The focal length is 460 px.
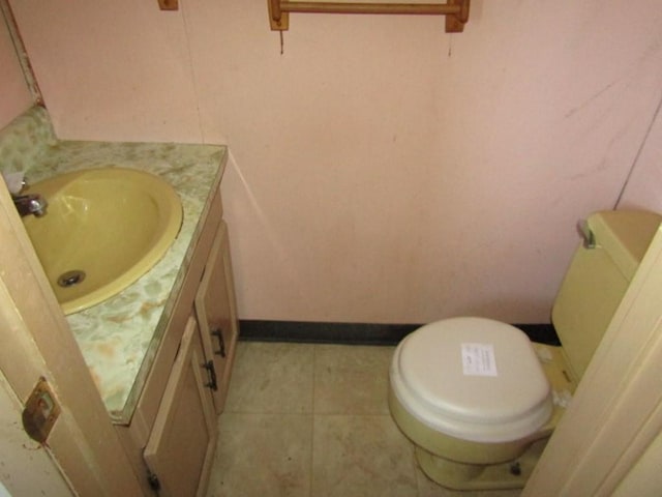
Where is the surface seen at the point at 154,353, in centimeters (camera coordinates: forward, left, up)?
(78, 30, -18)

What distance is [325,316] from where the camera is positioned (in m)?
1.78

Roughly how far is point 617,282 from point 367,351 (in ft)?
3.18

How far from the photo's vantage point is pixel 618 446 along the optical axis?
0.54 metres

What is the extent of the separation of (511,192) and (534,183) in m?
0.07

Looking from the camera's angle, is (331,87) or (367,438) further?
(367,438)

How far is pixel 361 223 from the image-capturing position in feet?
4.92

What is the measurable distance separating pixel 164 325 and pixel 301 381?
97 cm

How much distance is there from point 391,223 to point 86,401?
3.65ft

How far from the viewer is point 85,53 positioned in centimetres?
120

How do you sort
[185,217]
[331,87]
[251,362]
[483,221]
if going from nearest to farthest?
1. [185,217]
2. [331,87]
3. [483,221]
4. [251,362]

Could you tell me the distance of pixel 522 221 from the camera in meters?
1.50

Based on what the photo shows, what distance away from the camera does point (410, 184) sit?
141 centimetres

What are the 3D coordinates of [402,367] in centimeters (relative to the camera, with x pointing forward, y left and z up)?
(122, -19, -31)

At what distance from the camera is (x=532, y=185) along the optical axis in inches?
55.8

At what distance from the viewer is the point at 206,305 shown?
3.96 ft

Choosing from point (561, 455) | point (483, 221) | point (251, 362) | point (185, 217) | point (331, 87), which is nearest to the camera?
point (561, 455)

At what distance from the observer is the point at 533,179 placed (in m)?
1.41

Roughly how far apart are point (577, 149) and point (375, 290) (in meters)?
0.78

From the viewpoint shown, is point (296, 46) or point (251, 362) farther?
point (251, 362)

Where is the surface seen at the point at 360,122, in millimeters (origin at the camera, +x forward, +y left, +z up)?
(1295, -82, 352)

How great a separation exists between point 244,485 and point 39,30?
54.3 inches

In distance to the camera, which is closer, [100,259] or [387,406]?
[100,259]
